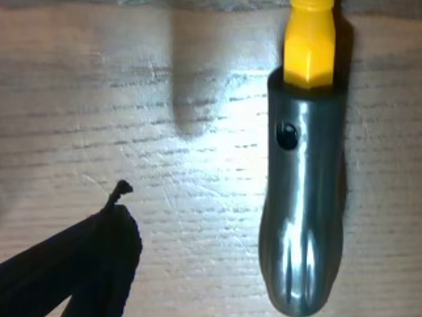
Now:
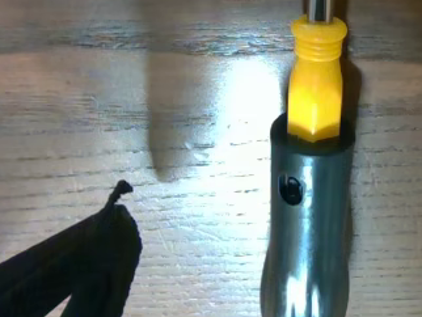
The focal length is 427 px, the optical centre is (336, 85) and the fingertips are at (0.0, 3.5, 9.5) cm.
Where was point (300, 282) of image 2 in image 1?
[296, 229]
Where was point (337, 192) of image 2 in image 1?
[331, 141]
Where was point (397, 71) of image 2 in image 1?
[388, 27]
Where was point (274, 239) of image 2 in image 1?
[271, 187]
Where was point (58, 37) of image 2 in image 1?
out of view
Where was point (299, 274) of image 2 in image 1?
[295, 220]
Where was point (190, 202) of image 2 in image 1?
[192, 157]
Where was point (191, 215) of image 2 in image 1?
[193, 170]
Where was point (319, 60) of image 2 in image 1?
[312, 10]
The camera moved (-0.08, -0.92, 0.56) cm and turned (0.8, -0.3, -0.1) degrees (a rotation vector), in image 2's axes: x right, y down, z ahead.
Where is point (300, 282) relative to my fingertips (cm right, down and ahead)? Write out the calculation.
Match in image 1: (296, 229)
Lens distortion: small
Corrected for the turn = (296, 229) rotated by (-0.8, 0.3, 0.1) degrees = (298, 236)
Shift in y = 236 − 282 = -46 px
Pixels from centre = 236 − 85 = 151 px
Depth = (focal length × move down − pixels from centre × move ahead) ÷ shift = (427 × (-0.92) − 151 × 0.56) ÷ (-46) = (-392.84 − 84.56) ÷ (-46) = -477.4 ÷ (-46) = 10.4 cm
Right of the camera = (x − centre x) × depth ÷ focal length = (300 − 336) × 10.4 ÷ 427 = -0.9 cm
Down from the camera = (y − centre y) × depth ÷ focal length = (282 − 85) × 10.4 ÷ 427 = 4.8 cm
From the fingertips = (right, down, depth) − fingertips = (-0.9, 4.8, 10.4) − (0.0, 3.5, 9.5) = (-0.9, 1.3, 0.9) cm
Would closing now pinch that exact spot? maybe
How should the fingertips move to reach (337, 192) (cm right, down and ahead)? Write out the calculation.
Match in image 1: (331, 141)
Lens distortion: small
Corrected for the turn = (331, 141) rotated by (-0.8, 0.3, 0.1) degrees = (333, 147)
Shift in y = 147 − 192 = -45 px
Pixels from centre = 147 − 85 = 62 px
Depth = (focal length × move down − pixels from centre × move ahead) ÷ shift = (427 × (-0.92) − 62 × 0.56) ÷ (-45) = (-392.84 − 34.72) ÷ (-45) = -427.56 ÷ (-45) = 9.5 cm
Right of the camera = (x − centre x) × depth ÷ focal length = (337 − 336) × 9.5 ÷ 427 = 0.0 cm
Down from the camera = (y − centre y) × depth ÷ focal length = (192 − 85) × 9.5 ÷ 427 = 2.4 cm
From the fingertips = (right, down, depth) − fingertips = (0.0, 2.4, 9.5) − (0.0, 3.5, 9.5) = (0.0, -1.1, 0.0) cm
Would closing now pinch that exact spot? yes
